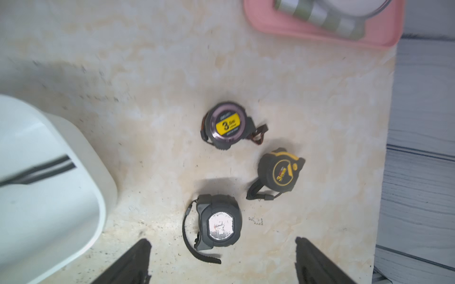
1. How would you describe where the round tape measure near [225, 125] is, relative to the fingers, on all three gripper axes?
0.1 centimetres left / 2.2 centimetres up / 13.9 centimetres forward
2. Should the jaws be shifted right to match up with the black-and-yellow tape measure near [280, 169]?
Yes
3. What is the distance that the fingertips are from the grey tape measure near [219, 222]?
About 13.0 centimetres
4. i need the depth for the black-and-yellow tape measure near [280, 169]
About 24.0 centimetres
